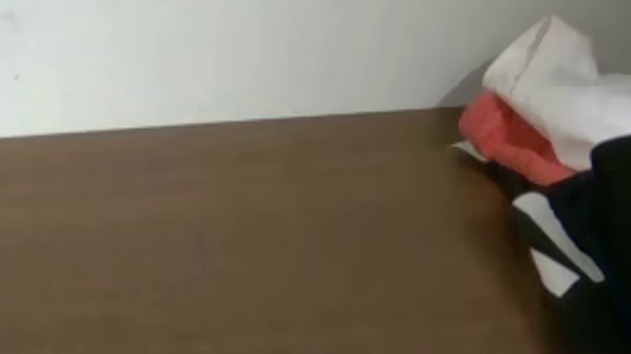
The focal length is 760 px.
From the camera, how far is the point at (390, 278)?
a: 0.44 meters b: 0.96 meters
-> a: 0.44 meters
Along the viewing direction, how far away is the point at (185, 299)?
a: 0.19 meters b: 0.42 meters c: 0.09 meters d: 0.04 meters
-> b: 0.42 meters
What depth would a depth sensor at the camera report for the point at (31, 175)?
a: 0.54 meters b: 0.92 meters c: 1.57 meters d: 0.31 meters
-> a: 0.54 meters
Tell me the distance from the viewpoint to the point at (199, 36).
a: 0.20 meters b: 0.60 meters c: 0.35 meters d: 1.03 meters
-> b: 0.60 meters
Next: the point at (480, 117) or the point at (611, 255), which is closer to the camera?
a: the point at (480, 117) b: the point at (611, 255)
-> b: the point at (611, 255)
Can you measure the point at (199, 36) to the point at (611, 255)?
a: 0.17 meters b: 0.34 meters
-> b: 0.34 meters
